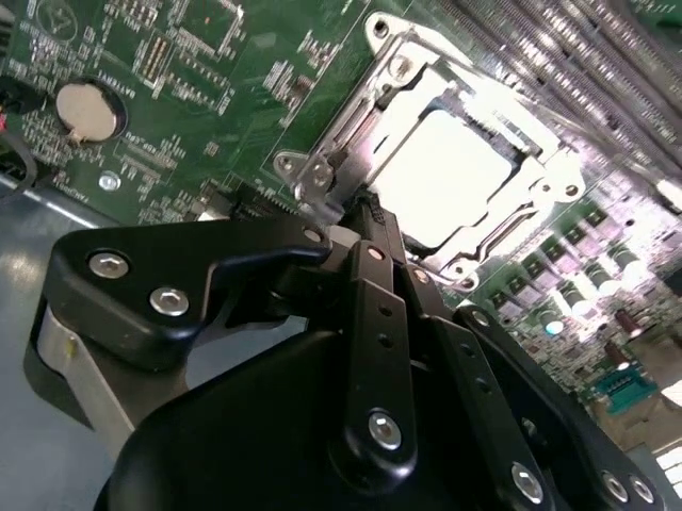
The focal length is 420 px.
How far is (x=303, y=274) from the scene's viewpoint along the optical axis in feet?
0.358

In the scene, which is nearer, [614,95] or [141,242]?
[141,242]

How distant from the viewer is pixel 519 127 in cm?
14.7

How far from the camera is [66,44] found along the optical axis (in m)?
0.137

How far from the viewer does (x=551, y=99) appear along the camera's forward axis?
14.2 centimetres

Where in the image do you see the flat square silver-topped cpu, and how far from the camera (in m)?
(443, 171), 0.151 m

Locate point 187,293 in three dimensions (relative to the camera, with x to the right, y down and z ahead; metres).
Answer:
(-0.028, 0.008, 0.078)

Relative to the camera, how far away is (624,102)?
14.2 cm

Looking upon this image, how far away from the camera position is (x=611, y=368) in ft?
0.711

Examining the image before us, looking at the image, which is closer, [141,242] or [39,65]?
[141,242]

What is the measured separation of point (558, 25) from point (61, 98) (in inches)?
6.44

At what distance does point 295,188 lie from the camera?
160 mm

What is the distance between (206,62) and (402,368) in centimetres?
11.9

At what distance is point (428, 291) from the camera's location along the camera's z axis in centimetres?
12.2

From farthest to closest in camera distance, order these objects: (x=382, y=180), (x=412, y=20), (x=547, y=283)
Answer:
(x=547, y=283), (x=382, y=180), (x=412, y=20)

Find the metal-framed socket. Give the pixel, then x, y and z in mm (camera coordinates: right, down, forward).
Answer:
(320,171), at (-7, -29, 155)

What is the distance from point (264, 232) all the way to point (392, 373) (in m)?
0.049

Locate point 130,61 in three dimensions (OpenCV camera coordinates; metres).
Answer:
(-0.070, -0.064, 0.140)

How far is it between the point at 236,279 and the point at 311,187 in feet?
0.231
